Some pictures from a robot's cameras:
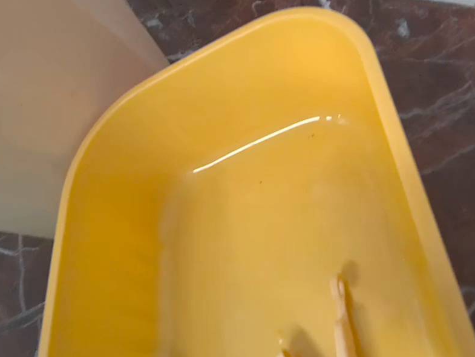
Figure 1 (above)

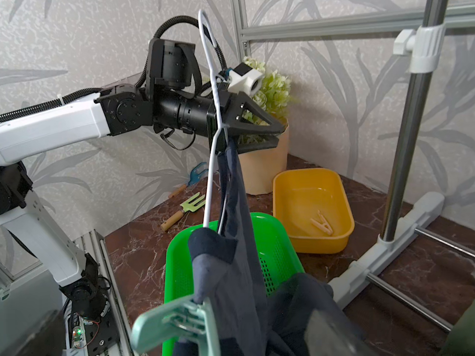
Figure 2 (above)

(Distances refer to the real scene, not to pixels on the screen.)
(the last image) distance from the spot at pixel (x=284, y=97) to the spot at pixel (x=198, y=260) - 631 millimeters
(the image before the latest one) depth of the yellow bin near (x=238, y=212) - 232 millimeters
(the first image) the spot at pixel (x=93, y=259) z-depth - 211 millimeters
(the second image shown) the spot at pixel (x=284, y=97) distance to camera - 704 millimeters
